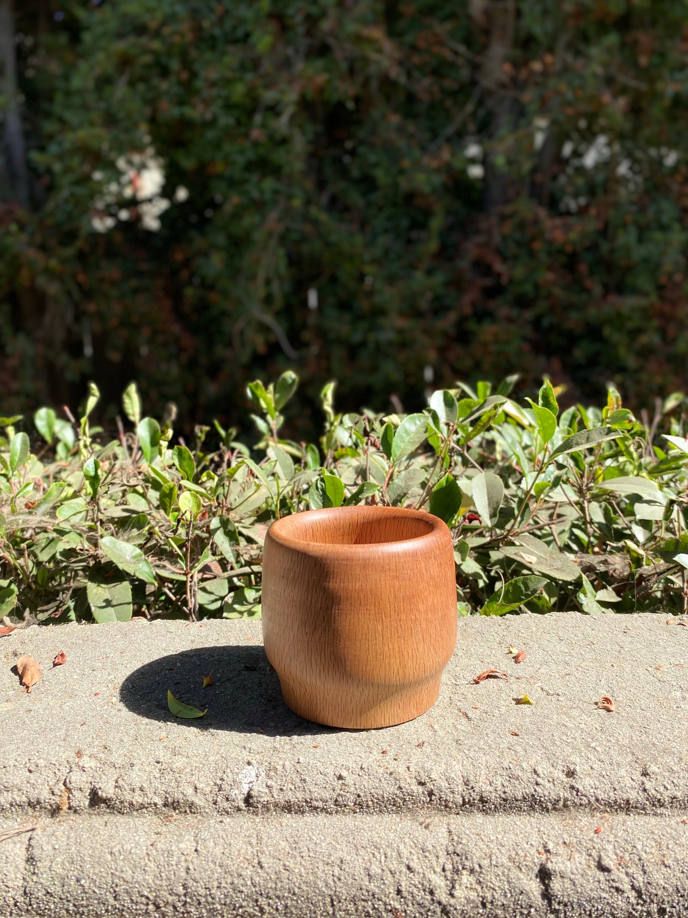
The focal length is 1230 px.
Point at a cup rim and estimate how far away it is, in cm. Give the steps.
Pixel: (337, 547)
Endpoints: (267, 532), (447, 529)
Span in the image = sqrt((447 - 267)^2 + (532 - 529)^2) = 180 px
Real span: about 8.3 cm
Depth = focal length * real span / span in the image = 1230 * 8.3 / 180 = 56.7 cm
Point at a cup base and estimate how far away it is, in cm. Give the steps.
Pixel: (361, 703)
Endpoints: (285, 703), (436, 700)
Span in the image = sqrt((436 - 285)^2 + (703 - 700)^2) = 151 px
Real span: about 7.0 cm
Depth = focal length * real span / span in the image = 1230 * 7.0 / 151 = 57.0 cm
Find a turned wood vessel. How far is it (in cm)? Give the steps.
Pixel: (360, 613)
Endpoints: (358, 507), (362, 727)
Span in the image = sqrt((362 - 358)^2 + (727 - 507)^2) = 220 px
Real span: about 10.0 cm
Depth = focal length * real span / span in the image = 1230 * 10.0 / 220 = 55.9 cm
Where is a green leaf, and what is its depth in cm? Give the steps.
Pixel: (542, 558)
Endpoints: (503, 545), (580, 576)
Span in the image = sqrt((580 - 503)^2 + (576 - 545)^2) = 83 px
Real span: about 4.8 cm
Depth = focal length * real span / span in the image = 1230 * 4.8 / 83 = 71.1 cm
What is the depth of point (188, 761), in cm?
56.3
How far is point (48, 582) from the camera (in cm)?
75.9
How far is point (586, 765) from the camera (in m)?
0.557
